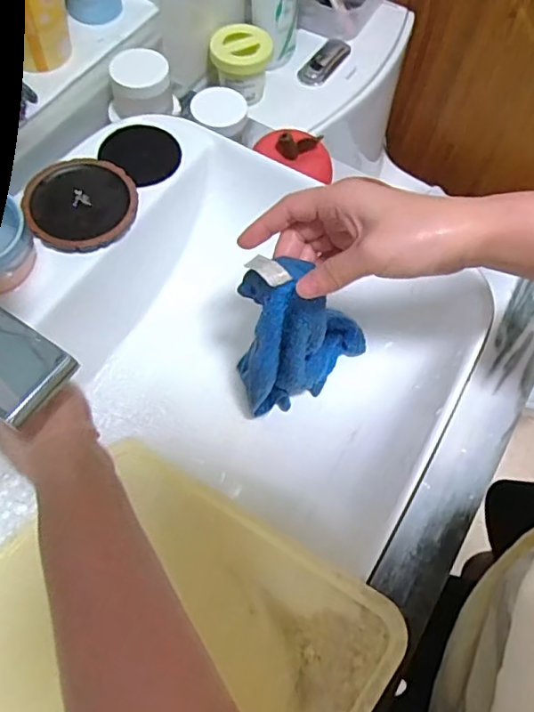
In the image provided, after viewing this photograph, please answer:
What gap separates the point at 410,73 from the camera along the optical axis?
111.1 cm

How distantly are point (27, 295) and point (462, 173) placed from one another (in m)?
1.029

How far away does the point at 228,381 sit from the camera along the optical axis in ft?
1.763

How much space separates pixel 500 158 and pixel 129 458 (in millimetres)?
1018

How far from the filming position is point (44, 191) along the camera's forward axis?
0.482 meters

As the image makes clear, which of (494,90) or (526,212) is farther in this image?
(494,90)

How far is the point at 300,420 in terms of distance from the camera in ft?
1.652

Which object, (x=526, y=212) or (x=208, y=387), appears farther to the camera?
(x=208, y=387)

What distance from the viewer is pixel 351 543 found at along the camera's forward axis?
41.9 centimetres

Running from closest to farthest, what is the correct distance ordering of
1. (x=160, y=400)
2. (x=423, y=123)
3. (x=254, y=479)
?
(x=254, y=479), (x=160, y=400), (x=423, y=123)

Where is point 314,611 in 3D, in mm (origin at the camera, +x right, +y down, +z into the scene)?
(29, 156, 348)

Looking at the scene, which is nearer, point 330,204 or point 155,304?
point 330,204

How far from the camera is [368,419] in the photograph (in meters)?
0.479

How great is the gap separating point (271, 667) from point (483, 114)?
109.9cm

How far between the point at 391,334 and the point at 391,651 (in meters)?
0.268

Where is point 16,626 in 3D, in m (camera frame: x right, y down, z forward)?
(-0.180, 0.194, 0.409)

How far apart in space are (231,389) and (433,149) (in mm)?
911

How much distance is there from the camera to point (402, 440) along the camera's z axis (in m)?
0.454

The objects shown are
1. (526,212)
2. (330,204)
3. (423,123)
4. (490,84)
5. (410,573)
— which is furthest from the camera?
(423,123)

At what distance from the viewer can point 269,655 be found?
13.39 inches

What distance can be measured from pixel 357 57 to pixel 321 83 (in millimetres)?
105

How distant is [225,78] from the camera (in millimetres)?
761

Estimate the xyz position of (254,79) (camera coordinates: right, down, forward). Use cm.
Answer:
(-1.8, -37.7, 77.6)
